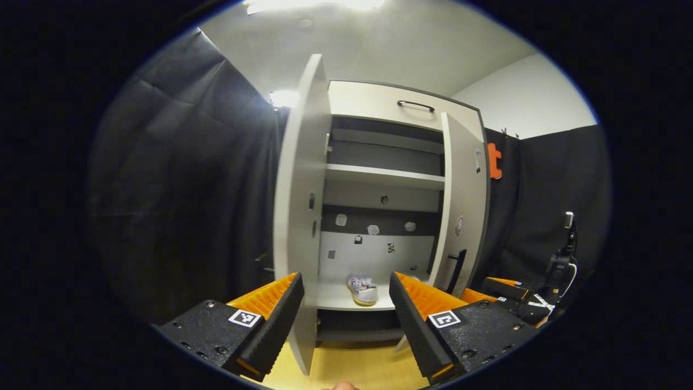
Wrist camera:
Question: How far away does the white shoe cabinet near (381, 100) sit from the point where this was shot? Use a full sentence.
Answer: The distance from the camera to the white shoe cabinet near (381, 100) is 42.3cm.

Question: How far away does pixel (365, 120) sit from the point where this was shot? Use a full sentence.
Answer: The distance from the camera to pixel (365, 120) is 43.6cm.

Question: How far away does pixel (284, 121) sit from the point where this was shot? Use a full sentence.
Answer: The distance from the camera to pixel (284, 121) is 86.8cm.

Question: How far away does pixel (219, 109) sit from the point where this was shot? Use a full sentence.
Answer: The distance from the camera to pixel (219, 109) is 45.9cm.

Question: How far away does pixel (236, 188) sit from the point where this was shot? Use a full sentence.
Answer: The distance from the camera to pixel (236, 188) is 64.3cm.

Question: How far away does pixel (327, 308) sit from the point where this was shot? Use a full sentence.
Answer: The distance from the camera to pixel (327, 308) is 41.4cm.

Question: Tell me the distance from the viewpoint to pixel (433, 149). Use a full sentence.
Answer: The estimated depth of pixel (433, 149) from the camera is 63.9cm.

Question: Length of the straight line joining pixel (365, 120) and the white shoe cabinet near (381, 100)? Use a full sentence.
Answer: The vector from pixel (365, 120) to the white shoe cabinet near (381, 100) has a length of 8.8cm.

